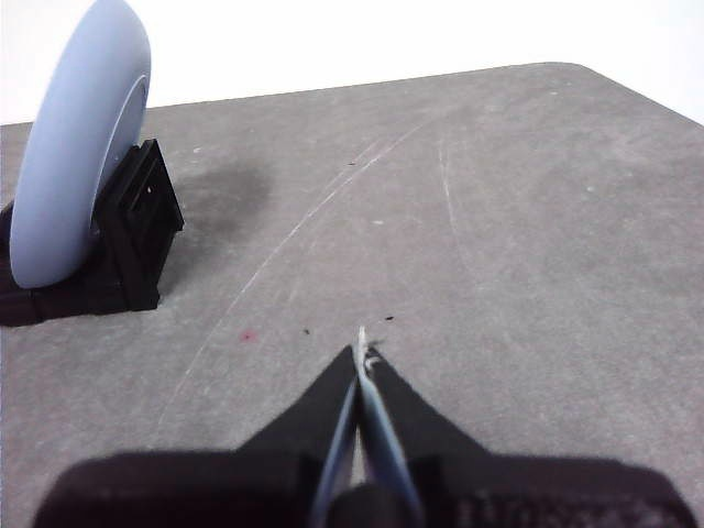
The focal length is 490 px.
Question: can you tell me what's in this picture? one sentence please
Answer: a robot gripper points out over a scuffed grey surface, with a pale blue round plate-like object standing upright in a black rack on the left.

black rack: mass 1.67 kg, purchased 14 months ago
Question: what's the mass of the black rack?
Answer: 1.67 kg

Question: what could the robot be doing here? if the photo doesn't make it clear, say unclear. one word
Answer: unclear

Question: If I'm looking through this camera, how far away is point (312, 169)? In centimetres, please. Digits only.
Answer: 50.5

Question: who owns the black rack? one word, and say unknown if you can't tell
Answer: unknown

Question: Which is nearest the camera out of point (534, 202) and the blue plate @ (77, 143)?
Answer: blue plate @ (77, 143)

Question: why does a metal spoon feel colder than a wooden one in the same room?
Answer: metal conducts heat away from your hand faster than wood does.

